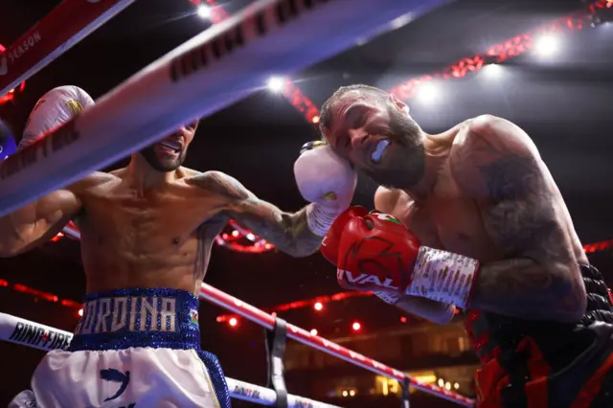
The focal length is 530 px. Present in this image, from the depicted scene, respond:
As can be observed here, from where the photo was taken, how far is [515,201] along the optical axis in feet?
4.05

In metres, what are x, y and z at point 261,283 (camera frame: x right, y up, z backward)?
(-0.86, -1.54, -10.26)

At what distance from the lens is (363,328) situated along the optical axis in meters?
11.2

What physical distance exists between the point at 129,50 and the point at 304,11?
12.8 ft

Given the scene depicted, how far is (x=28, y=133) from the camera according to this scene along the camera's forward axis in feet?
4.24

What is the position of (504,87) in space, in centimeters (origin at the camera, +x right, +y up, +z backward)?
(202, 119, -544)

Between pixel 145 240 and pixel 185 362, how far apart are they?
0.41 metres

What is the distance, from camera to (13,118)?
4.30 metres

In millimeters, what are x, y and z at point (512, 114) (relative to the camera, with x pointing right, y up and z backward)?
(2292, 994, -5918)

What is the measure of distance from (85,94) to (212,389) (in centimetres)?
92

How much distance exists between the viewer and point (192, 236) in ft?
5.63

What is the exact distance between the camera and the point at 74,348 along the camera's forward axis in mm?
1480

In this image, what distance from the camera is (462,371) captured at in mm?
12086

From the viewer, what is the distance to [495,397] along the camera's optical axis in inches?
49.2

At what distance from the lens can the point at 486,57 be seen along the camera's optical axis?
4.91 metres

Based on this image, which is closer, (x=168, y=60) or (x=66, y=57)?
(x=168, y=60)

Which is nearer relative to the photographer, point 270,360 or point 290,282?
point 270,360

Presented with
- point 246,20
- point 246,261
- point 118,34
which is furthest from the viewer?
point 246,261

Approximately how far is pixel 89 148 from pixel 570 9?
183 inches

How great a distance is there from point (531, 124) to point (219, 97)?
6236mm

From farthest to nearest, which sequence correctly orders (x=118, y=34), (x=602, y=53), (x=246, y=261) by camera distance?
(x=246, y=261), (x=602, y=53), (x=118, y=34)

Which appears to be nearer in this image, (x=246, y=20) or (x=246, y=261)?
(x=246, y=20)

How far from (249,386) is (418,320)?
1061 centimetres
